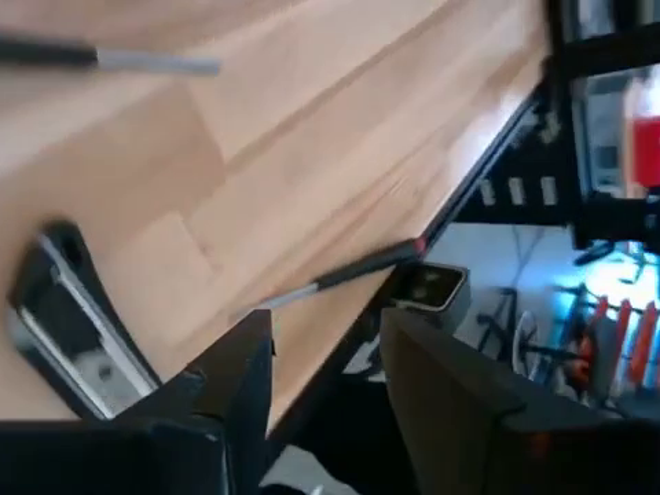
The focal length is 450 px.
Question: How much lateral travel brings the tool tip in line with the grey utility knife @ (x=66, y=343)?
Answer: 8.6 cm to the left

Question: How much up-down offset separates the grey utility knife @ (x=66, y=343) from the TCP's approach line in the tool frame?
Answer: 2.7 cm down

Question: Which way must you shift to be aligned with the thin screwdriver @ (x=343, y=270): left or right?
Answer: Right

Question: Report the distance the grey utility knife @ (x=66, y=343) lies ahead of the fingertips along the gripper's heading.
Answer: 3.7 cm

Question: What forward advance puts the fingertips level with the thin screwdriver @ (x=343, y=270)?
Answer: 16.3 cm

